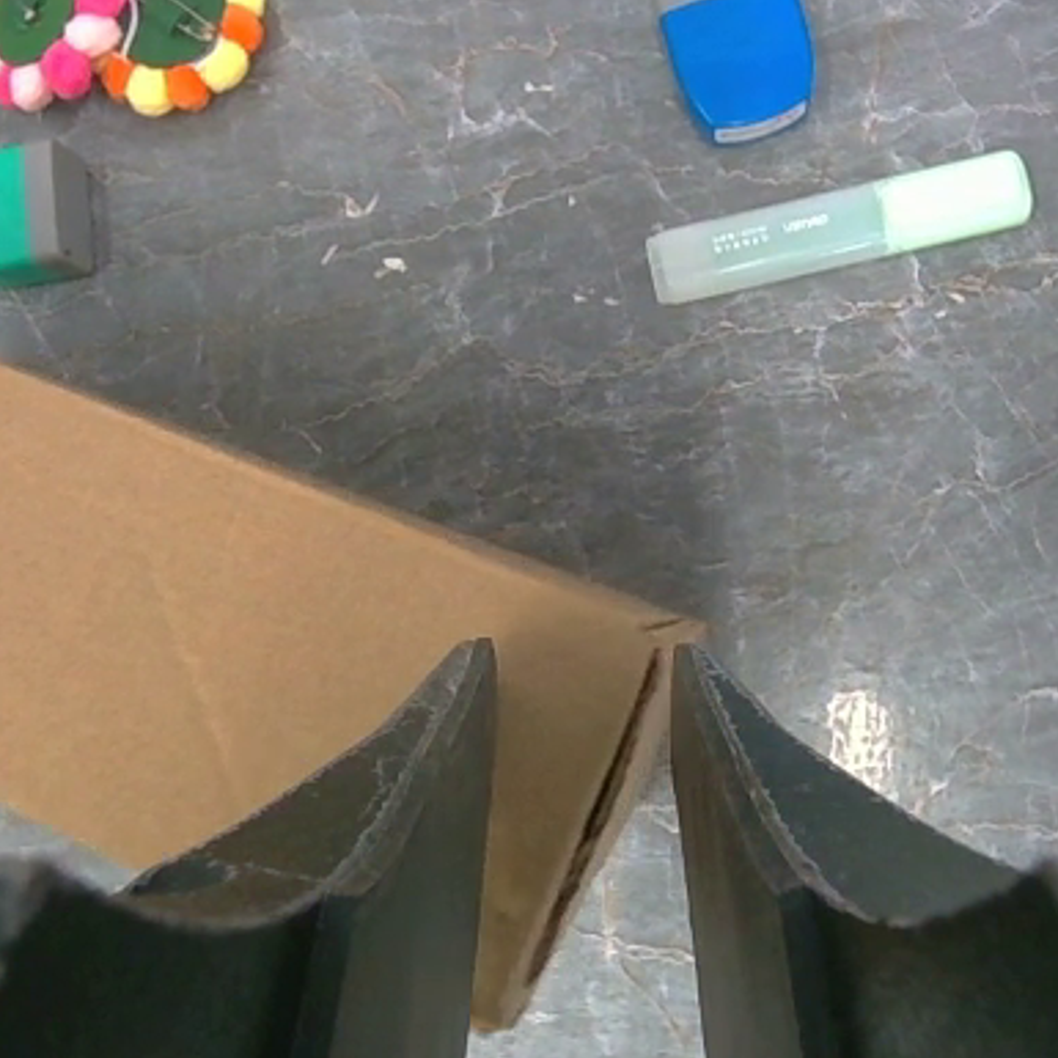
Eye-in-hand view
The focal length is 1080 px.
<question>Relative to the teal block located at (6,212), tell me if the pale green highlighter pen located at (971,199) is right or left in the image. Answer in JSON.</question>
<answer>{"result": "right"}</answer>
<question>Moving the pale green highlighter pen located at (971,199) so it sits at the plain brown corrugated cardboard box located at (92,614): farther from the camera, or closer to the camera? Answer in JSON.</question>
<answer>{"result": "closer"}</answer>
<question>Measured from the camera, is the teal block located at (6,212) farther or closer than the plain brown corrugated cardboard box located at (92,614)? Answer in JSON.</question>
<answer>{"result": "farther"}</answer>
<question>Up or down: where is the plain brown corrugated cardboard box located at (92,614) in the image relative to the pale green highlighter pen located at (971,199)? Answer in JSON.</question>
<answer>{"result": "down"}</answer>
